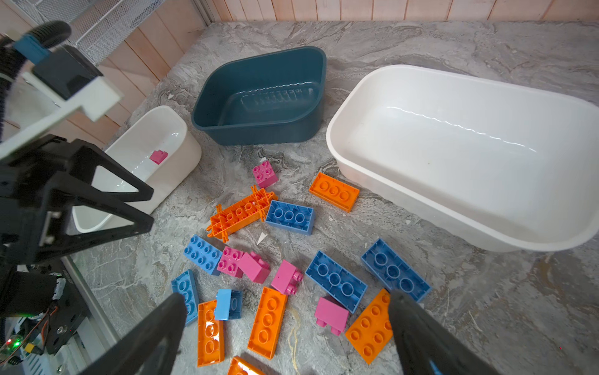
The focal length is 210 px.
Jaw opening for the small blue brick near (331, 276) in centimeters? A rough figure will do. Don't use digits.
Three centimetres.

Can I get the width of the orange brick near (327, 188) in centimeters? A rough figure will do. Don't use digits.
Three centimetres.

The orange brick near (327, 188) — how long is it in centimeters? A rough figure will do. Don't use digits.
Six centimetres.

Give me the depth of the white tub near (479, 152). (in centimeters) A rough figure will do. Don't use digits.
Twenty-seven centimetres.

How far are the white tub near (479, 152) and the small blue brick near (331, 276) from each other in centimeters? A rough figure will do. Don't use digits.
Twenty-four centimetres.

